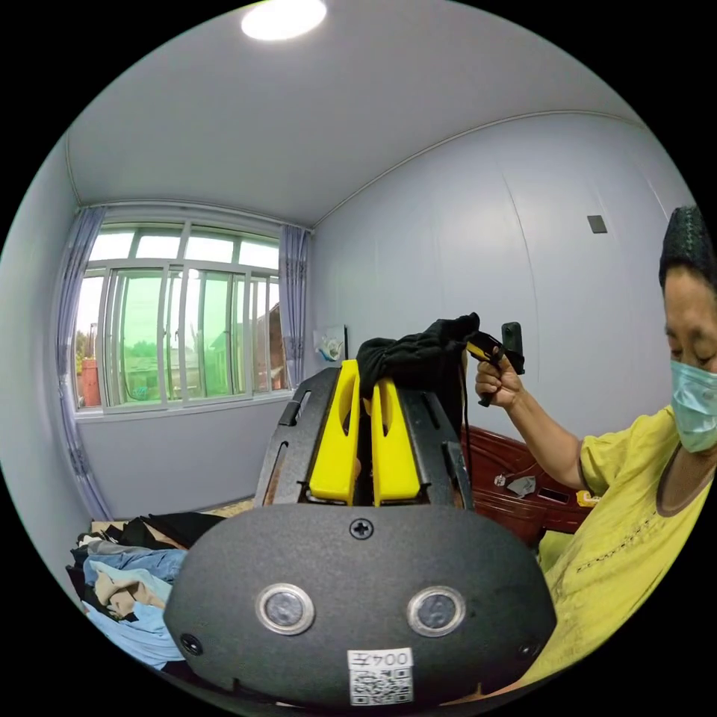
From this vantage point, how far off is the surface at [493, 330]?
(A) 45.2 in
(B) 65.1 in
(A)
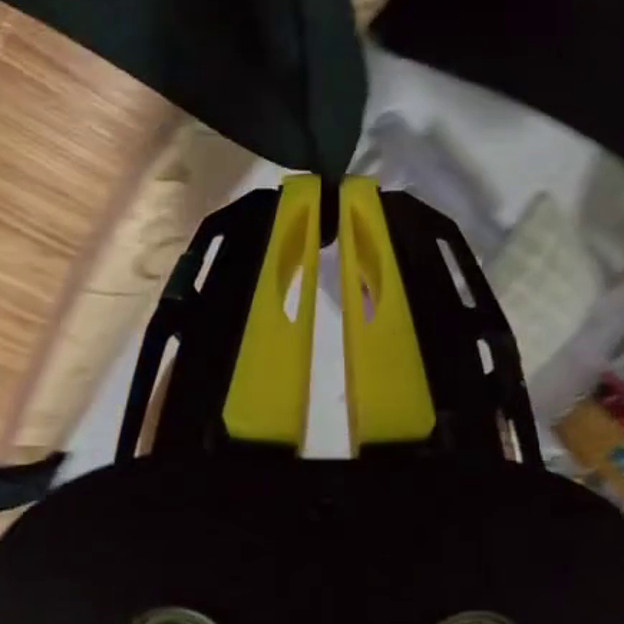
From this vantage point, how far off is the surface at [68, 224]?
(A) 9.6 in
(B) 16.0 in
(A)
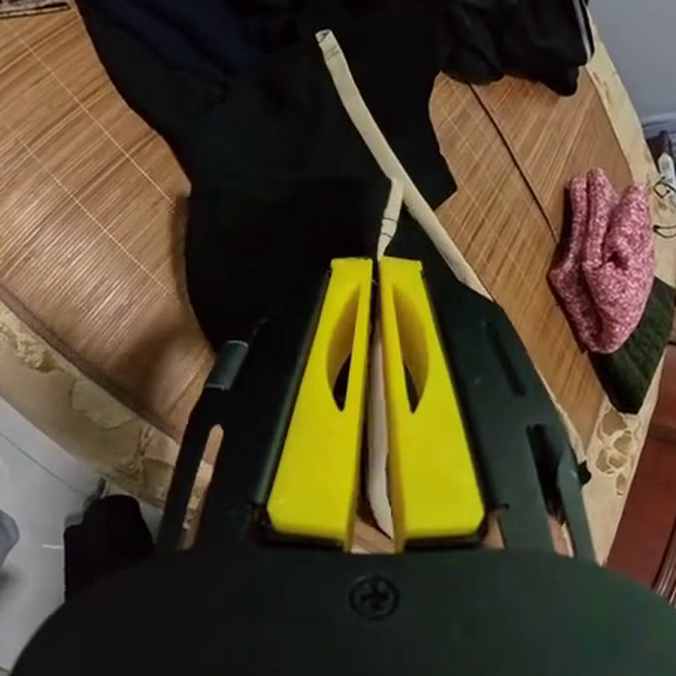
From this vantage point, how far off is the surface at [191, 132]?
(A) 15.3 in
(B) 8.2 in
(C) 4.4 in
(A)
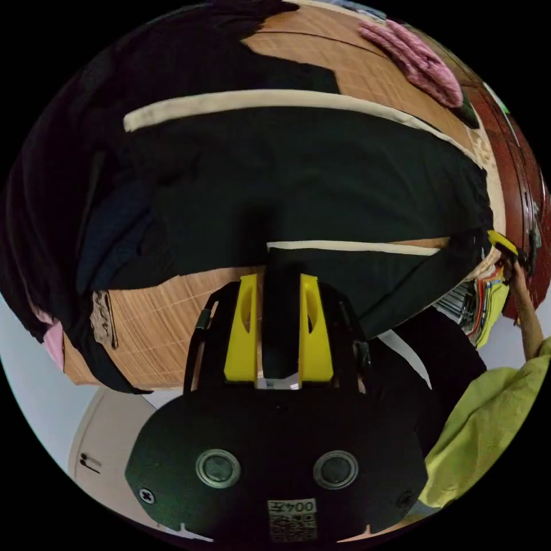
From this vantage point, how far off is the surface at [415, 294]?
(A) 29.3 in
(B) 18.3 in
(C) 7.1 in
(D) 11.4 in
(D)
